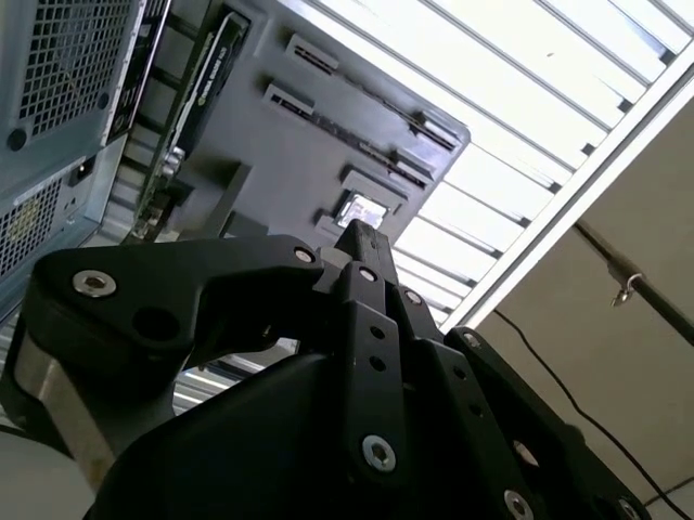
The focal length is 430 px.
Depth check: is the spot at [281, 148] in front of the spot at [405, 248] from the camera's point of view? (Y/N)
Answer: Y
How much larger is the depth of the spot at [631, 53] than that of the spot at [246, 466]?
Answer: about 0.26 metres
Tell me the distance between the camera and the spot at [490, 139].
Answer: about 0.35 metres
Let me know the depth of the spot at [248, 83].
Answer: about 0.32 metres
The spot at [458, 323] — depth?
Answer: about 0.46 metres
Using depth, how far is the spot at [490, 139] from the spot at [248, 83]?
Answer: about 0.20 metres
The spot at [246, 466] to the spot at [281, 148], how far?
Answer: about 0.31 metres
